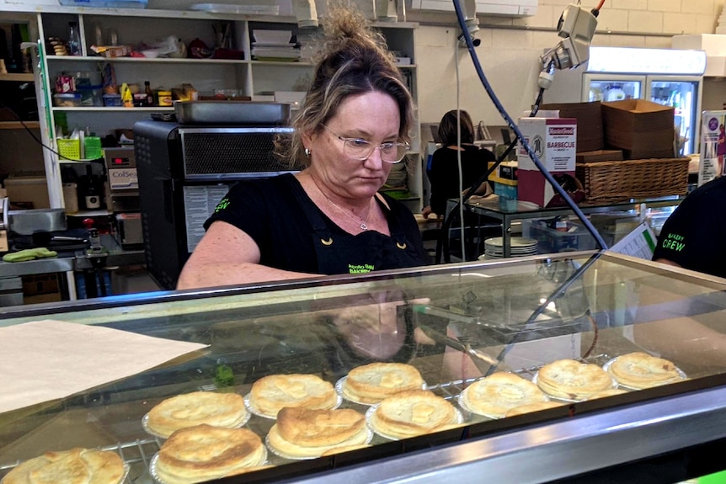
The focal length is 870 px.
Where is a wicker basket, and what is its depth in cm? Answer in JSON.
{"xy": [633, 178], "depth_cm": 383.7}
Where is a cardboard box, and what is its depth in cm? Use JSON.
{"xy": [550, 156], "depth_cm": 367.7}
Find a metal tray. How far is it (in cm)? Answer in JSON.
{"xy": [232, 113], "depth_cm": 353.8}
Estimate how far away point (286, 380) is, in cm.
192.2
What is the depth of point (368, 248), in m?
2.669
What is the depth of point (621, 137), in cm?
392.9
